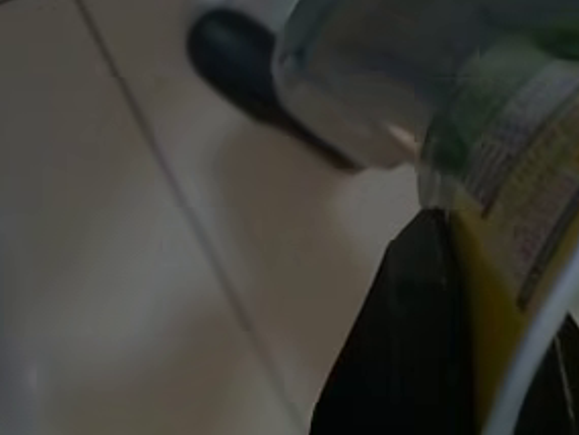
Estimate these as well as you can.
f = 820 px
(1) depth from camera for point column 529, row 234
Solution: around 7 cm
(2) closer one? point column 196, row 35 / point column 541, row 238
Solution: point column 541, row 238
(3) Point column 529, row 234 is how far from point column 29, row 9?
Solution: around 63 cm
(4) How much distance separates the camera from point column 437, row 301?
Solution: around 8 cm
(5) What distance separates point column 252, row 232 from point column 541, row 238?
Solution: around 65 cm
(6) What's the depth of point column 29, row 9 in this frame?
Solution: around 64 cm
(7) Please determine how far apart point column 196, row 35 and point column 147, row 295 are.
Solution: around 21 cm
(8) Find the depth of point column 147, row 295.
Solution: around 70 cm
